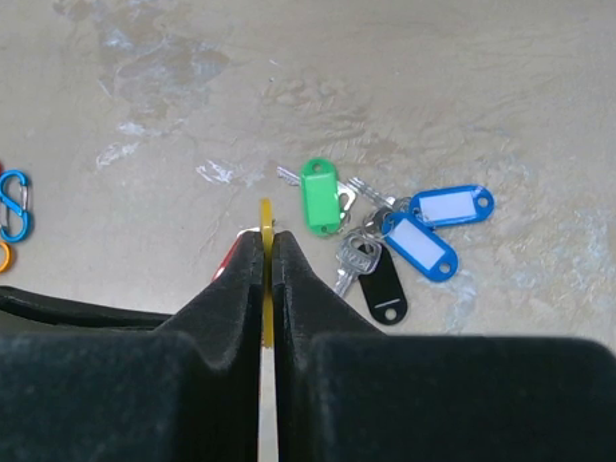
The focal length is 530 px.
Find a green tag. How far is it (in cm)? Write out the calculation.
Pixel: (319, 177)
Opposite edges: (316, 158), (325, 236)
Span in the image = sqrt((325 - 316)^2 + (236 - 158)^2) = 79 px
True span ≈ 4.9 cm
Depth = focal length * true span / span in the image = 530 * 4.9 / 79 = 32.9 cm
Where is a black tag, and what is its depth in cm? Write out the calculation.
Pixel: (380, 287)
Opposite edges: (364, 294), (400, 281)
Span in the image = sqrt((400 - 364)^2 + (294 - 281)^2) = 38 px
True span ≈ 2.1 cm
Depth = focal length * true span / span in the image = 530 * 2.1 / 38 = 29.3 cm
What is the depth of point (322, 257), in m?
0.316
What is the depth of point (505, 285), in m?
0.292
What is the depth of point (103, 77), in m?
0.379
